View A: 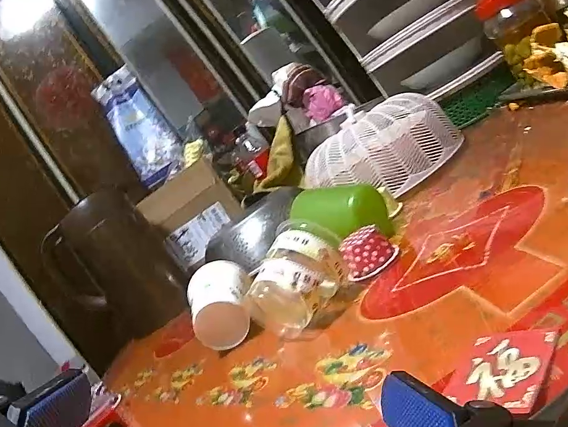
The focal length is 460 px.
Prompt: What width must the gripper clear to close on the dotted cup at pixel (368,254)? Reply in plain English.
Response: The dotted cup at pixel (368,254) is approximately 4.2 centimetres in width.

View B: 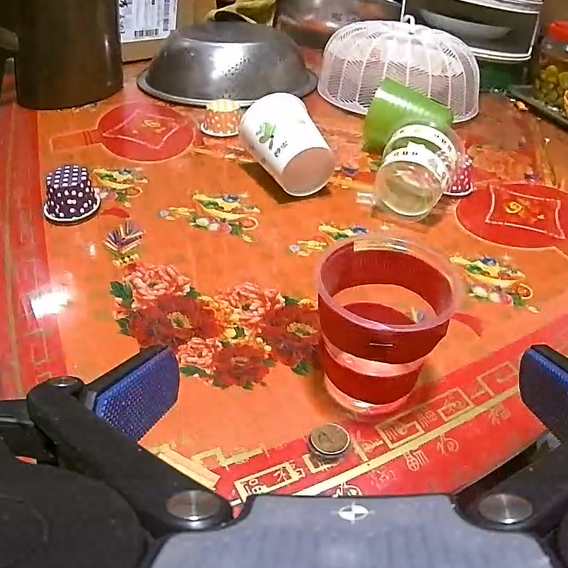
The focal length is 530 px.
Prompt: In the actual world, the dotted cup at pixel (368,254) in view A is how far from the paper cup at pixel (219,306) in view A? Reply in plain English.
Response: The real-world distance between the dotted cup at pixel (368,254) in view A and the paper cup at pixel (219,306) in view A is approximately 14.7 centimetres.

